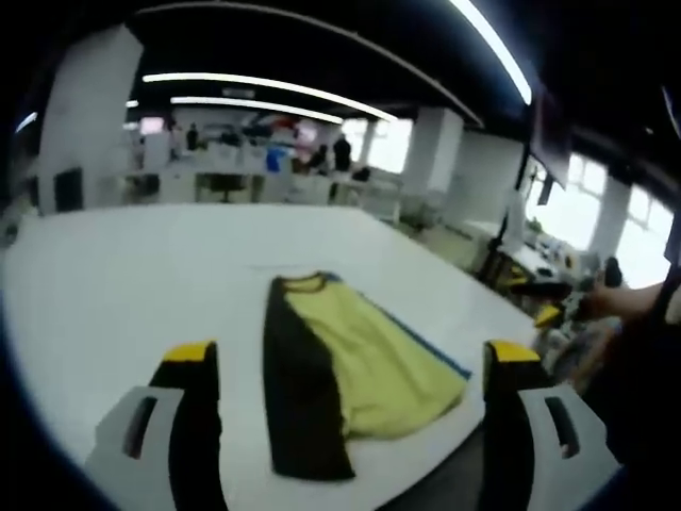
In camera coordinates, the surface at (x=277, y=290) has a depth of 47.6cm.
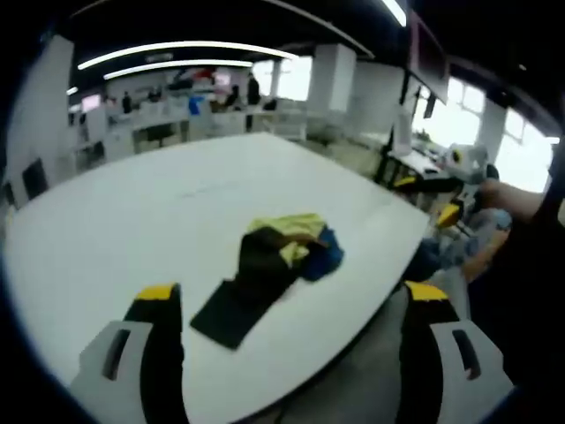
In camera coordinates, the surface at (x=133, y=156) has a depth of 74.4cm.
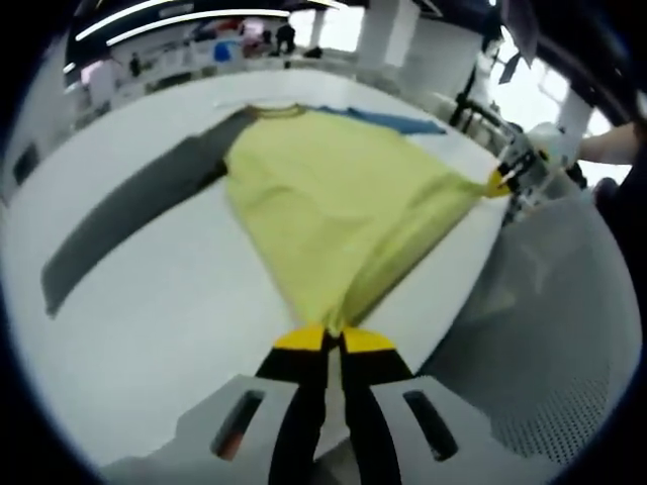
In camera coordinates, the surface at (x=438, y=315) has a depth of 15.6cm.
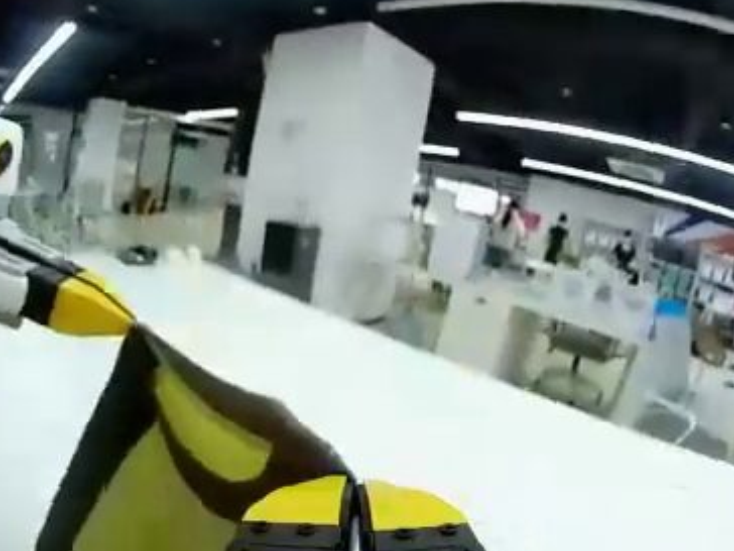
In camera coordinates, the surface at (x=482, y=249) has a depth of 278.9cm.
